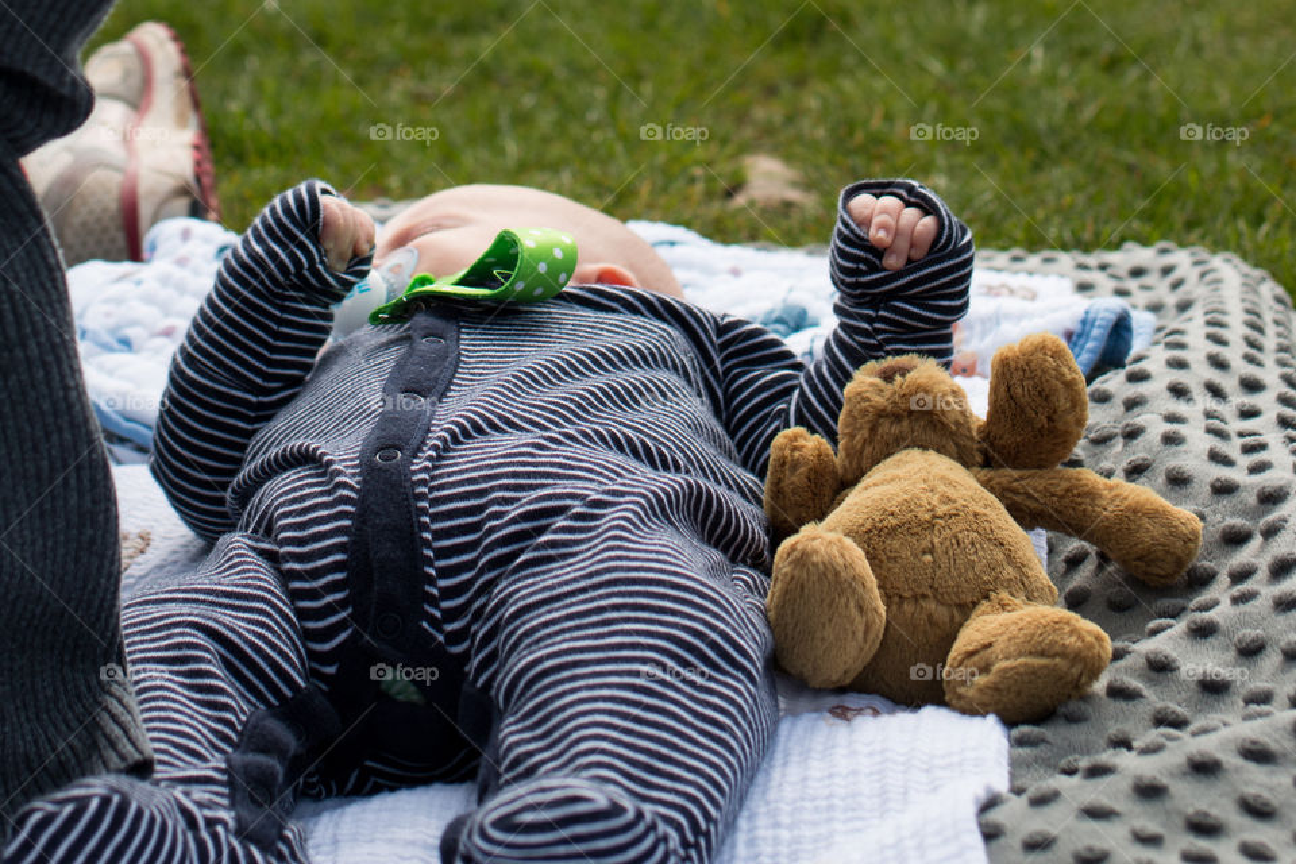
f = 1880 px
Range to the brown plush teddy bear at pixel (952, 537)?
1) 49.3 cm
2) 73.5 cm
2
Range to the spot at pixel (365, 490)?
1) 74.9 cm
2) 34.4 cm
1
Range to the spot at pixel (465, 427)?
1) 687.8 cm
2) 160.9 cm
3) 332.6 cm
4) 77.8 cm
4
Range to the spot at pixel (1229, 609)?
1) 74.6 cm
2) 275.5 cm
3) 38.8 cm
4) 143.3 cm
1
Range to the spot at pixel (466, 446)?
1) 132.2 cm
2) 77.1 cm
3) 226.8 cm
2
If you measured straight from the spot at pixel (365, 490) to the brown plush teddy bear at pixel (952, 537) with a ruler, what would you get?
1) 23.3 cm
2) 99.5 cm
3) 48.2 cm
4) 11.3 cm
1
